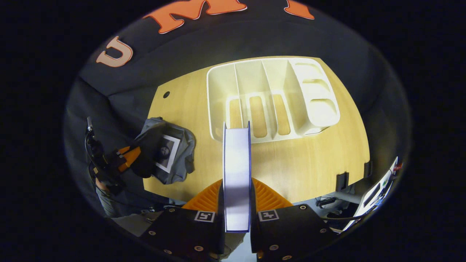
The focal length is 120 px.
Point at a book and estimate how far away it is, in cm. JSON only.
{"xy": [236, 171], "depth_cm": 12.6}
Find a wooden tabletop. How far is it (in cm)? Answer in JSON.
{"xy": [313, 164], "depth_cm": 31.7}
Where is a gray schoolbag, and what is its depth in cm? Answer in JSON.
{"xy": [184, 145], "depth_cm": 41.0}
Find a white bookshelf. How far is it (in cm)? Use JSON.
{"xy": [291, 69], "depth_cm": 25.8}
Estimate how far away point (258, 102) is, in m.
0.42
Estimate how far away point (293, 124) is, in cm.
36.4
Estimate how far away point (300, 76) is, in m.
0.24
